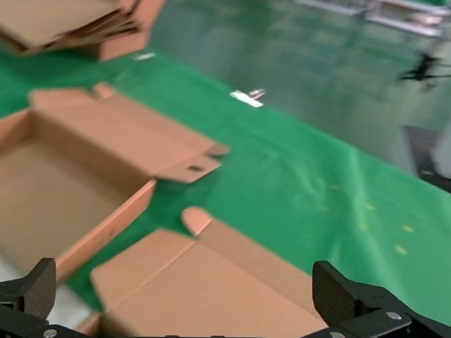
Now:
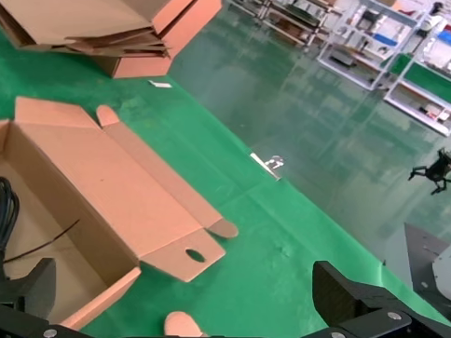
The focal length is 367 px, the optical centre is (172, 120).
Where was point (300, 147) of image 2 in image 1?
[296, 85]
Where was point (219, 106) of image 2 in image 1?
[211, 68]
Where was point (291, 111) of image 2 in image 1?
[280, 54]
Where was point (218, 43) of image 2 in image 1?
[196, 9]
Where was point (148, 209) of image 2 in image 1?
[153, 147]
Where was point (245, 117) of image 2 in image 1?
[238, 72]
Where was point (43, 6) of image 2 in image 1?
[27, 15]
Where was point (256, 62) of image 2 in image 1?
[237, 18]
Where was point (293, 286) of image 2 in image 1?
[281, 177]
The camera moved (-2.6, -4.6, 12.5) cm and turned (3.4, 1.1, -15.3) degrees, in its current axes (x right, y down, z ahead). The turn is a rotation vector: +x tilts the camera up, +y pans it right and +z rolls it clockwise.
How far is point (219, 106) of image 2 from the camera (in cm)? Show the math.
In image 1: (211, 68)
Lens distortion: small
With the camera's turn undone = (211, 68) rotated by (-3.4, -1.1, 15.3) degrees = (213, 101)
Parallax in x = 213 - 219 = -6 px, too small to triangulate
Depth ≈ 257.1 cm
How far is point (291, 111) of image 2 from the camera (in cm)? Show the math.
In image 1: (280, 54)
Lens distortion: small
With the camera's turn undone = (280, 54) rotated by (-3.4, -1.1, 15.3) degrees = (282, 106)
Parallax in x = 282 - 291 = -9 px, too small to triangulate
Depth ≈ 302.0 cm
